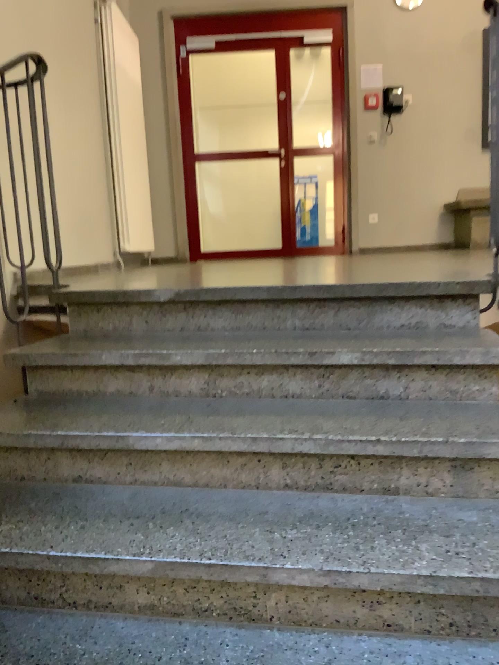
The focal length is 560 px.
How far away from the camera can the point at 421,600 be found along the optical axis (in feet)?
3.79

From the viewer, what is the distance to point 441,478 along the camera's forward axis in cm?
139

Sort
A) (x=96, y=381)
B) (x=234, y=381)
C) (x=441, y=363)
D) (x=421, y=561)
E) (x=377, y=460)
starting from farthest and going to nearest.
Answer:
(x=96, y=381) → (x=234, y=381) → (x=441, y=363) → (x=377, y=460) → (x=421, y=561)

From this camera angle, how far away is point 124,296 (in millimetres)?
2211

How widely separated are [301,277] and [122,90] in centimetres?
287

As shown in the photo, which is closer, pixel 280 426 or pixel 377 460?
pixel 377 460

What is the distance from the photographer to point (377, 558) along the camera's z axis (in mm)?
1160

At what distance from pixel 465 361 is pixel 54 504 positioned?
1.19 meters

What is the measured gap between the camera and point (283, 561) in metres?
1.18

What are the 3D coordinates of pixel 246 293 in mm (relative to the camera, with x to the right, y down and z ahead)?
(-6, -121, 2127)

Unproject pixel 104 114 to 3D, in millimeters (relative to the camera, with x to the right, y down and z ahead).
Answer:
(-1129, -1650, 4355)

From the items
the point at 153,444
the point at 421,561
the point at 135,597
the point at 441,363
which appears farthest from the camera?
the point at 441,363

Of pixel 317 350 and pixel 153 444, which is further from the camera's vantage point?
pixel 317 350

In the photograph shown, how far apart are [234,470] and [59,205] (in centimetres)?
251

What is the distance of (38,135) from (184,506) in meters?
1.61

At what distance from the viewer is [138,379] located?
6.17 ft

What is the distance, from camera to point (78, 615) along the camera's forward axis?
1.27 m

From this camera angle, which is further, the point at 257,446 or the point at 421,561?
the point at 257,446

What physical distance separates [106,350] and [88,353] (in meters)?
0.06

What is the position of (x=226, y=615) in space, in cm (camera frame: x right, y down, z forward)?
(-5, 65, 124)

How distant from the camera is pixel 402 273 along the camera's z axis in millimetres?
2252

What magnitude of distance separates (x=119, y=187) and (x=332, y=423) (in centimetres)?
356

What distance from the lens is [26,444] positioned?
163 cm
